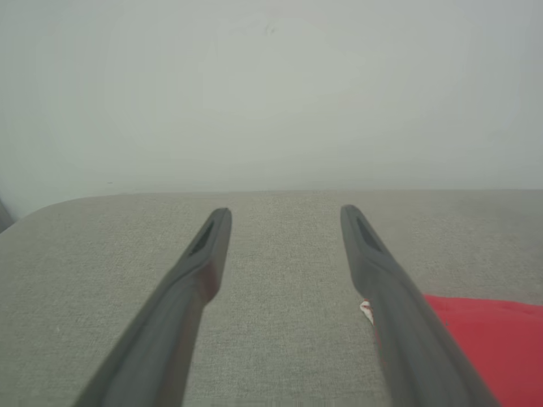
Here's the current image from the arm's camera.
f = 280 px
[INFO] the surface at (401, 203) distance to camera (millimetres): 429
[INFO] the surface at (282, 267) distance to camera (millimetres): 313
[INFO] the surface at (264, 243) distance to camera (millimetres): 350
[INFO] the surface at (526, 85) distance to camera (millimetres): 538
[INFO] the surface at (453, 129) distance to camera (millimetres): 593
